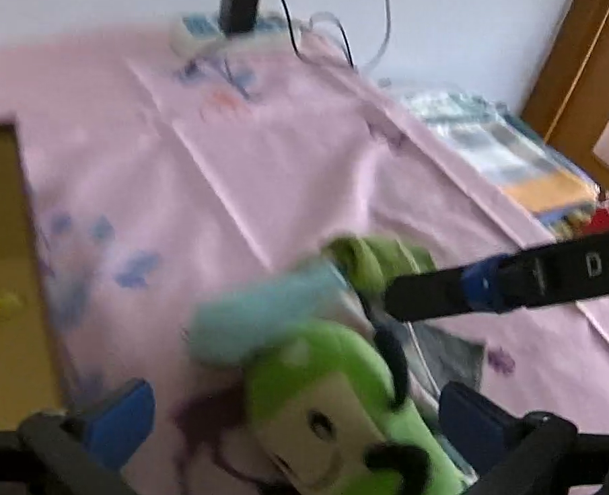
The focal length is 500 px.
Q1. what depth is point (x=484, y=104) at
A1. 0.993 metres

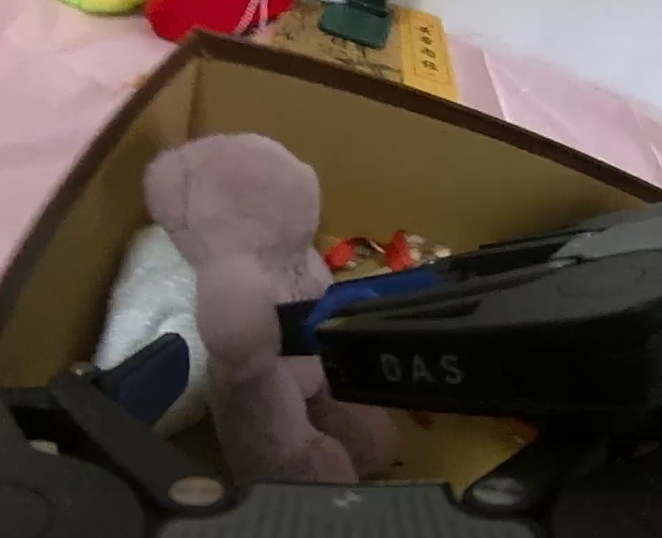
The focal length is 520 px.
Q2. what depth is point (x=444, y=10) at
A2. 0.558 metres

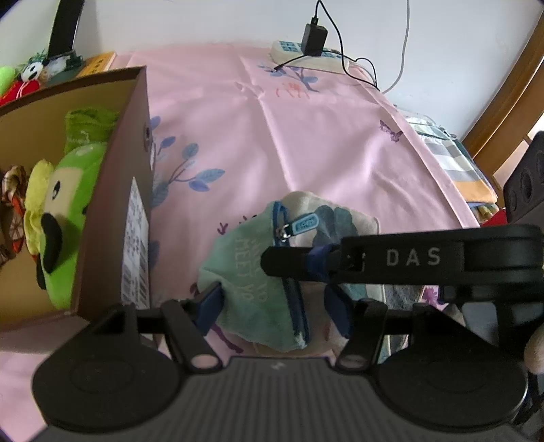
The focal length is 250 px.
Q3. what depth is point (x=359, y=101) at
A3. 0.426 metres

